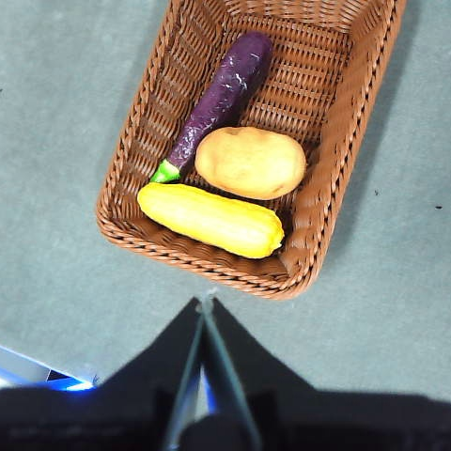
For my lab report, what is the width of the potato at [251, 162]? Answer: 0.056 meters
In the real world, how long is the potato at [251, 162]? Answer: 0.089 meters
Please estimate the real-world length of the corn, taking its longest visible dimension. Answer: 0.131 meters
